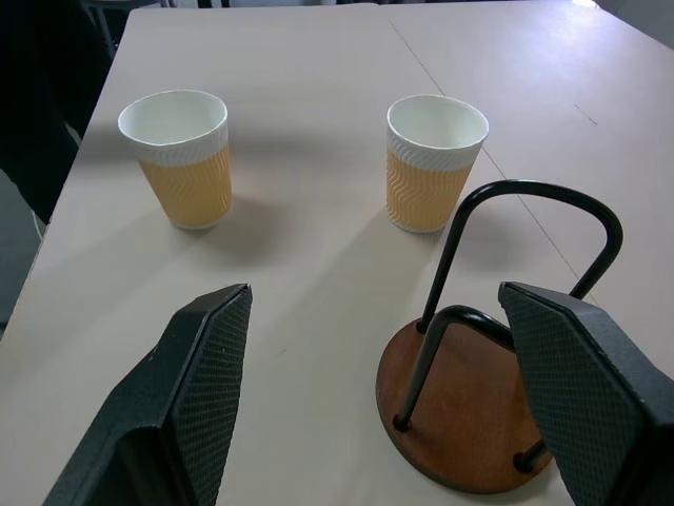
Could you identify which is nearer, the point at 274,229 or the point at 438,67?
the point at 274,229

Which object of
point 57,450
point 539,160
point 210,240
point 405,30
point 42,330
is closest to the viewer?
point 57,450

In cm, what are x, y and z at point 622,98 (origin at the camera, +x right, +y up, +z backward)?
(35.2, 18.6, -49.7)

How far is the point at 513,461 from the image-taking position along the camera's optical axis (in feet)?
0.704

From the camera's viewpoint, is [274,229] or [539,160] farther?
[539,160]

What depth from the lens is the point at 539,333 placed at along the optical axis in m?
0.086

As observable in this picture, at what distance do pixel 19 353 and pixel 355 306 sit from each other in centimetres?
21.7

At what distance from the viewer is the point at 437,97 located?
31.5cm

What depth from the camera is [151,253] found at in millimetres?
321

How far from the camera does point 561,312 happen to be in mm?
79

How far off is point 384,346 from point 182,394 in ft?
0.709

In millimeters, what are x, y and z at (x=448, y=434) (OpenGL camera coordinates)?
(62, -98, -222)

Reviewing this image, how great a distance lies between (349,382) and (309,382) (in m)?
0.024

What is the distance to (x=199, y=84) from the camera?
1.659ft

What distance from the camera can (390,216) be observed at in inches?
13.81

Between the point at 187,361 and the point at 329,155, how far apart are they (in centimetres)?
36.0

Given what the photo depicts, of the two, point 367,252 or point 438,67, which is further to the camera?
point 438,67

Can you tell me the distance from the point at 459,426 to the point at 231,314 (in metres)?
0.185

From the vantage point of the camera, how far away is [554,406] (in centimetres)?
7.9

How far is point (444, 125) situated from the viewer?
323 mm

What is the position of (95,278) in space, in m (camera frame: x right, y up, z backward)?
(-0.174, -0.019, -0.302)

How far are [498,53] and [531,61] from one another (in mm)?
46

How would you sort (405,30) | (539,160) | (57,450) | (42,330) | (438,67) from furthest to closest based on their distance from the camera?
(405,30), (438,67), (539,160), (42,330), (57,450)
